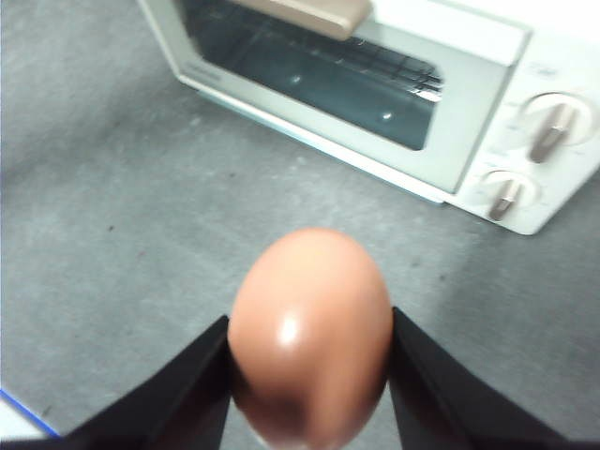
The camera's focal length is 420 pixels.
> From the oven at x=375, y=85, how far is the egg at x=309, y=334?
about 37.9 cm
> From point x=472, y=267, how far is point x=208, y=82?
about 29.9 cm
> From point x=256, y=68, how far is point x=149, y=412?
about 42.4 cm
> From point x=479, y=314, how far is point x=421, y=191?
about 10.9 cm
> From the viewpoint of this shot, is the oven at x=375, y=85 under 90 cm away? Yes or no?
yes
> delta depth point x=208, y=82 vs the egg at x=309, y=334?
about 32.8 cm
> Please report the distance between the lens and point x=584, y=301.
about 33.4 cm
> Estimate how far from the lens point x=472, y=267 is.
about 35.3 cm
